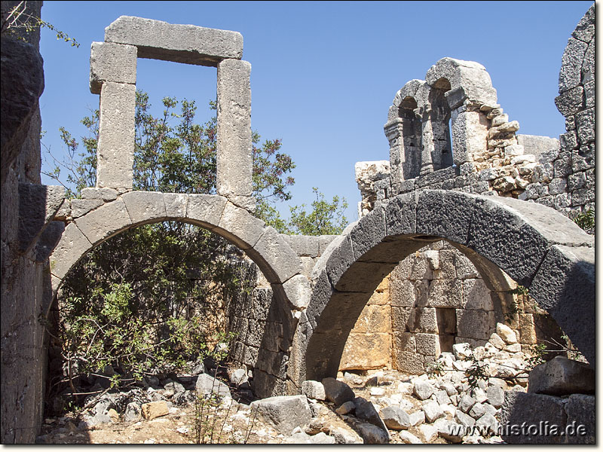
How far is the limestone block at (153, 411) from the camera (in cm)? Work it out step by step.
Endpoints: (141, 413), (169, 407)
Actual size ~ 33.2 cm
Size in the image = sqrt((169 - 141)**2 + (413 - 407)**2) = 29 px
Focal length ~ 570 px
Depth = focal length * actual size / size in the image = 570 * 33.2 / 29 = 652.6 cm
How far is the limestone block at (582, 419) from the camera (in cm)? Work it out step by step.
Endpoints: (580, 394), (580, 443)
Actual size ~ 32.3 cm
Size in the image = 443 - 394 = 49 px
Depth = focal length * actual size / size in the image = 570 * 32.3 / 49 = 375.7 cm
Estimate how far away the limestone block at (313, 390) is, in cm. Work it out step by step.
Endpoints: (301, 390), (325, 391)
Actual size ~ 28.4 cm
Size in the image = sqrt((325 - 301)**2 + (391 - 390)**2) = 24 px
Depth = focal length * actual size / size in the image = 570 * 28.4 / 24 = 674.5 cm
